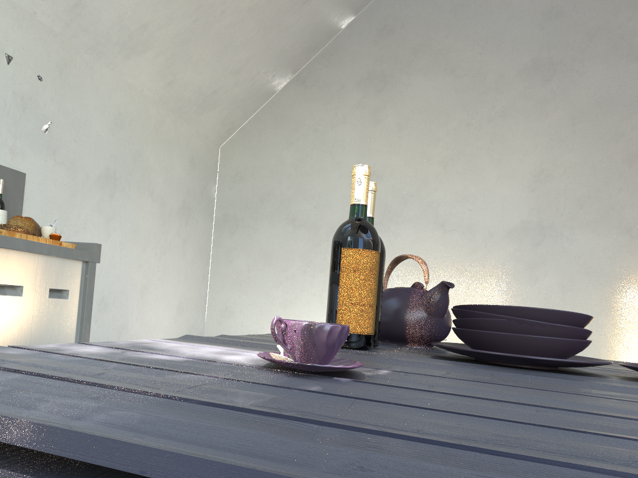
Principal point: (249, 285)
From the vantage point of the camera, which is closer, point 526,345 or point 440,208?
point 526,345

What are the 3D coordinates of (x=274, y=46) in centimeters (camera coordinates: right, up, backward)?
(21, 200, -455)

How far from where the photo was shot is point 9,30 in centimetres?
291

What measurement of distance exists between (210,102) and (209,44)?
24.6 inches

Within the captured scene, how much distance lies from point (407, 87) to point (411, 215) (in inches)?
43.7

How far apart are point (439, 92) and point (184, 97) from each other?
2.13m

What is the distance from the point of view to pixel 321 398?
1.40 feet

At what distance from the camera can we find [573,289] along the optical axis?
4124mm

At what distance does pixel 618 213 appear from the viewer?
405 centimetres

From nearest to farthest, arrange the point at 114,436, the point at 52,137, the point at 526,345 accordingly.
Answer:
1. the point at 114,436
2. the point at 526,345
3. the point at 52,137

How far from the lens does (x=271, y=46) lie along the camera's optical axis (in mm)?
4534

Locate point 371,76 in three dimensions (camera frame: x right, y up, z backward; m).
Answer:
(1.08, 1.84, -4.81)

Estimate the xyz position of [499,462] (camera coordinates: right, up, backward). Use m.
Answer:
(0.12, -0.09, -0.27)

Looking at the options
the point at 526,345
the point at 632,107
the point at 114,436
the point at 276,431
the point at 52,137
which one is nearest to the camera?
the point at 114,436

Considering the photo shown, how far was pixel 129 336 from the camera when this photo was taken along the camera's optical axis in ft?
13.5

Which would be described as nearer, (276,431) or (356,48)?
(276,431)

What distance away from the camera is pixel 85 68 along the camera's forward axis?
11.4 ft

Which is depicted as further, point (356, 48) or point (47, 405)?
point (356, 48)

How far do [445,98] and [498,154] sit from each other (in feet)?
2.11

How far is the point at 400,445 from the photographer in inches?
11.4

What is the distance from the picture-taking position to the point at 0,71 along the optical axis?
9.43 feet

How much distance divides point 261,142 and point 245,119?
275 mm

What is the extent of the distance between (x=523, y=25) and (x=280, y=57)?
196 centimetres
